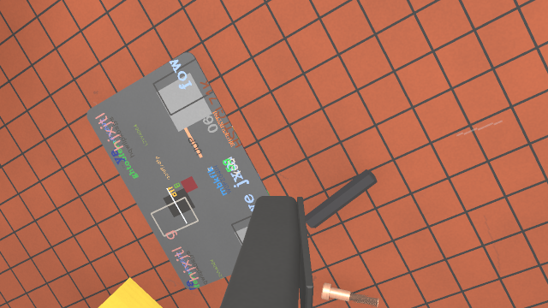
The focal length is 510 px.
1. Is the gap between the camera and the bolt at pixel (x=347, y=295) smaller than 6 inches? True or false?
False
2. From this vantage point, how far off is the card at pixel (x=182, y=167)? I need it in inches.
8.0
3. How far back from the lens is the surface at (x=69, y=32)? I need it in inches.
7.9
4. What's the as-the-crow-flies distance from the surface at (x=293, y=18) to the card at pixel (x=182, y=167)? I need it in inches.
2.8
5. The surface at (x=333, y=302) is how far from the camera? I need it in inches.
8.0
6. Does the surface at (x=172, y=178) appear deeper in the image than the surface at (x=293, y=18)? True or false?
True
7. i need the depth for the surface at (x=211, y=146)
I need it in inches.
7.7
